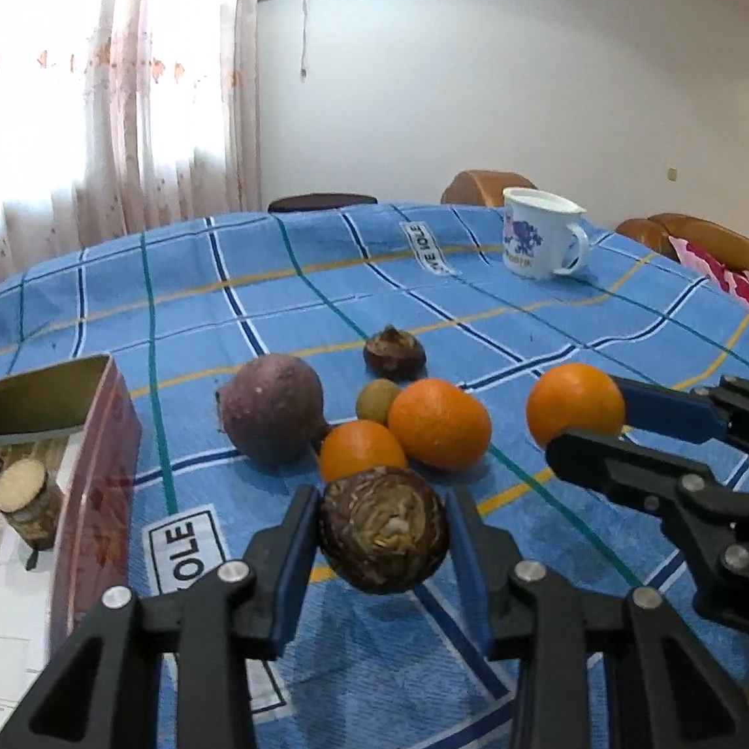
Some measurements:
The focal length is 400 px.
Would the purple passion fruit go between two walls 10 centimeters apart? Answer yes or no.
Yes.
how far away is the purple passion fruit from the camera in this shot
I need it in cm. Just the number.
16.2
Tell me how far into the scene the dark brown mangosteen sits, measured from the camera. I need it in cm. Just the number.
9.9
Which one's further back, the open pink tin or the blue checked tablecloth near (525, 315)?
blue checked tablecloth
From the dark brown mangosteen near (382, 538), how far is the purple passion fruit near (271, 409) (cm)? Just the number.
8.4
